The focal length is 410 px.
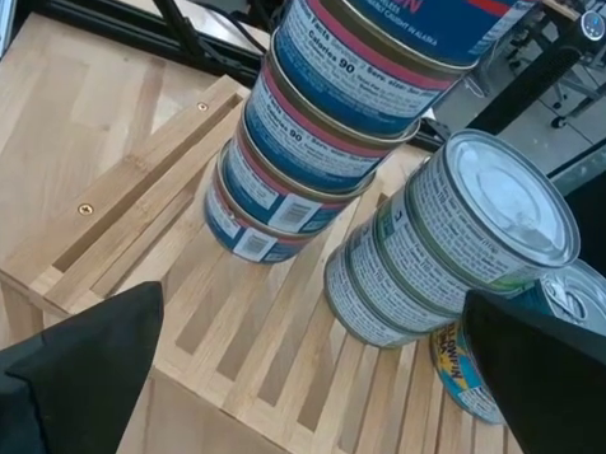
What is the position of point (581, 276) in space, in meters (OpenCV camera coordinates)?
(0.173, 0.031, 0.266)

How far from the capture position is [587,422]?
0.073 metres

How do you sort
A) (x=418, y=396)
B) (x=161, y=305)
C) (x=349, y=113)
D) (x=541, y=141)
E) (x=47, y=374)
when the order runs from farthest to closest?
1. (x=541, y=141)
2. (x=418, y=396)
3. (x=349, y=113)
4. (x=161, y=305)
5. (x=47, y=374)

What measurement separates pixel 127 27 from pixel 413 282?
0.564 m

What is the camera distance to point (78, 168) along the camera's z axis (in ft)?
1.428

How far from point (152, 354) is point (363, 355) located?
196 millimetres

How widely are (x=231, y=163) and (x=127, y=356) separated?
0.511 ft

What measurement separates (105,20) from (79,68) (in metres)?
0.095

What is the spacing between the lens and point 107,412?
0.076 metres

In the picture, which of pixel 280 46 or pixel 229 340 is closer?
pixel 280 46

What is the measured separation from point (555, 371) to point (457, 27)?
0.113 metres

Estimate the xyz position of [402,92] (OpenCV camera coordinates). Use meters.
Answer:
(0.038, -0.052, 0.162)

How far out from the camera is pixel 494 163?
0.743ft

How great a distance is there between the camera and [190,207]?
0.880 feet

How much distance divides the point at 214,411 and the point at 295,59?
0.176 metres

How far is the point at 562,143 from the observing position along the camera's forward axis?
3.651 m

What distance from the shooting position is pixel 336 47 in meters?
0.155

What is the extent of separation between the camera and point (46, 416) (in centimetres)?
5.9

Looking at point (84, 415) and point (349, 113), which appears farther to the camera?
point (349, 113)

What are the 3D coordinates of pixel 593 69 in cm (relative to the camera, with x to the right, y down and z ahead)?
(250.0, -136.2, 368.3)

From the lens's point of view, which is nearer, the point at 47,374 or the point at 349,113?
the point at 47,374

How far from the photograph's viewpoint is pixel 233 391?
217 millimetres

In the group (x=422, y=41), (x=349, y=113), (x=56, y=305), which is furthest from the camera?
(x=56, y=305)
